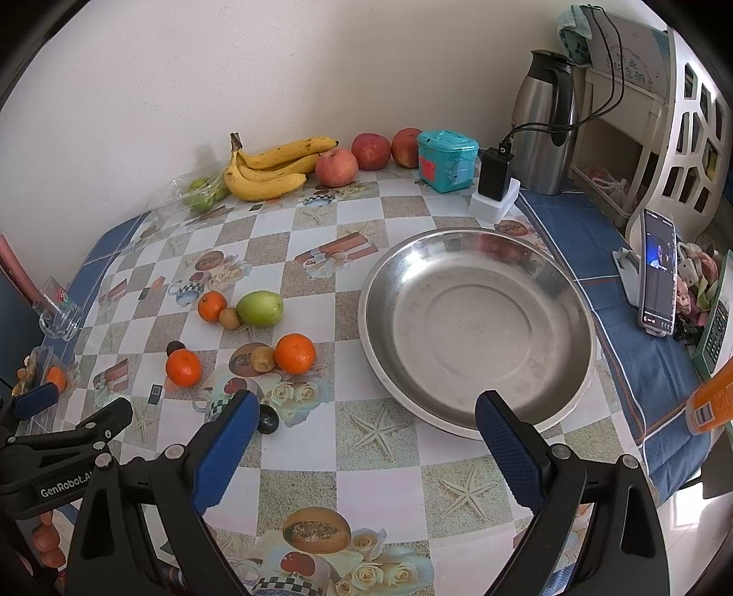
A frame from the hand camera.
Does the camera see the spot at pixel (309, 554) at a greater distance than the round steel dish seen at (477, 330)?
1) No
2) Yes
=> 1)
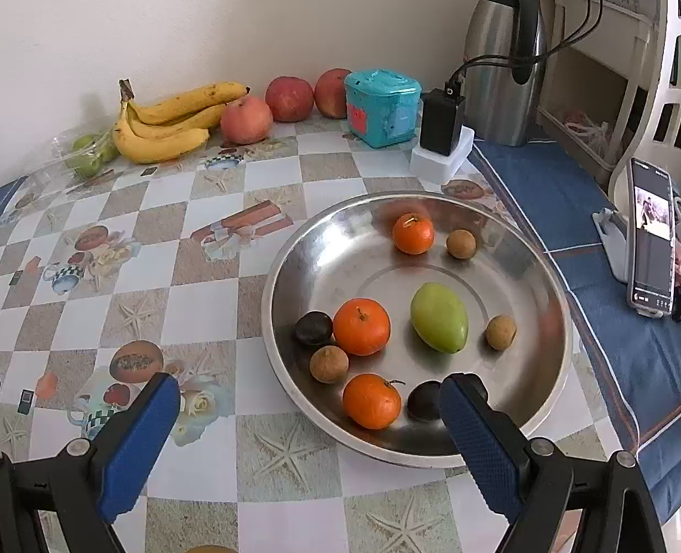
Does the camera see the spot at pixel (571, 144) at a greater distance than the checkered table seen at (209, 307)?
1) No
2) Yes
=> 2)
